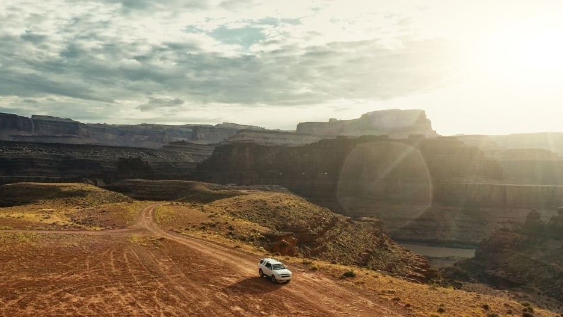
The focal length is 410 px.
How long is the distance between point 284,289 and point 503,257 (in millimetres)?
54345

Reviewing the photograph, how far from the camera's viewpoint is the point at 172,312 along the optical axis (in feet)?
72.3

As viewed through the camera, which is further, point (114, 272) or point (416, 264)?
point (416, 264)

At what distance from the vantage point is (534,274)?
196 feet

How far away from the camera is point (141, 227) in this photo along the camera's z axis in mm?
48204

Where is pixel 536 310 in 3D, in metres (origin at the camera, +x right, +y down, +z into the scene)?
(20.77, 12.38, 33.60)

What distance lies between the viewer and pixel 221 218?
176ft

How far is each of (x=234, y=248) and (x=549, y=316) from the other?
26570 mm

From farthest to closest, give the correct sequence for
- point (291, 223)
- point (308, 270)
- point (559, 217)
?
1. point (559, 217)
2. point (291, 223)
3. point (308, 270)

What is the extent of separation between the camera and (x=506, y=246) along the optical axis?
68.6 meters

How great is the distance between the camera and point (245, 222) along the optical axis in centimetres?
5346

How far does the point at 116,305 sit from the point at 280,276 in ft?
34.0

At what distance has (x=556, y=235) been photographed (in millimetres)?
66633

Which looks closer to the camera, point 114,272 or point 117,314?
point 117,314

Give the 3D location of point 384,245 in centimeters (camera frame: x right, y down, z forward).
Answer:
(1640, 1382, 6522)

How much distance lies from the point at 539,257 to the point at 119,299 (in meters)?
63.2

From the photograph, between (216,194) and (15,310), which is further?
(216,194)

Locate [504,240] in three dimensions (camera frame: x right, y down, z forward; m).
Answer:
(37.80, 14.02, 69.76)

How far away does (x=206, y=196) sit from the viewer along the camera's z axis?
78.3 meters

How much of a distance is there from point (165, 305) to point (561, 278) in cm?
5609

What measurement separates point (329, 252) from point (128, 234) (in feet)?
77.4

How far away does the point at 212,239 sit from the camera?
42522 millimetres

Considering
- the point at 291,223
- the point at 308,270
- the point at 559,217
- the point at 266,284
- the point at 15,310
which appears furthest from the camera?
the point at 559,217
